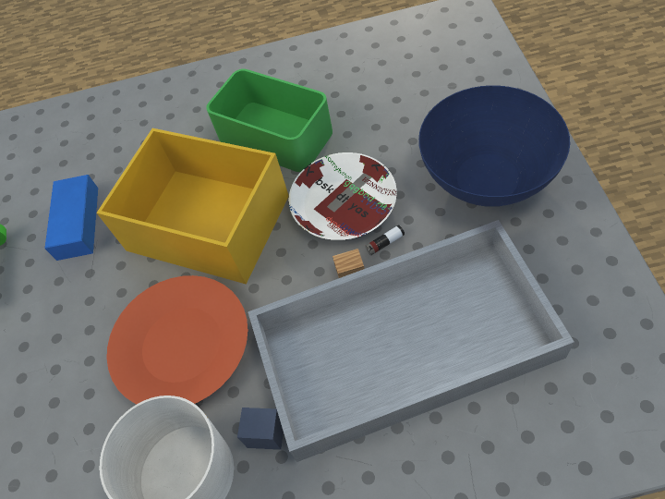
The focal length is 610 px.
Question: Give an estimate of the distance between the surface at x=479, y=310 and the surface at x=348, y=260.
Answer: Approx. 16.2 centimetres

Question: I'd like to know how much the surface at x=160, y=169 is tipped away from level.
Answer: Approx. 90°

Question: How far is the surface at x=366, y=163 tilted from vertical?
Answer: Approx. 44°

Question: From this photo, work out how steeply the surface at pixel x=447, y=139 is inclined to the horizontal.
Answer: Approx. 53°

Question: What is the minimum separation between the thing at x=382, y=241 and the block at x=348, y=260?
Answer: Approx. 1.2 centimetres

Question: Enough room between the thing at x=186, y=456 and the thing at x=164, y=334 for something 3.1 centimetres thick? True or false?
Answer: False

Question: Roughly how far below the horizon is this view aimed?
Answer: Approx. 57°

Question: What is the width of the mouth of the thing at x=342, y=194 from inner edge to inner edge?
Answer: Approx. 13.5 centimetres

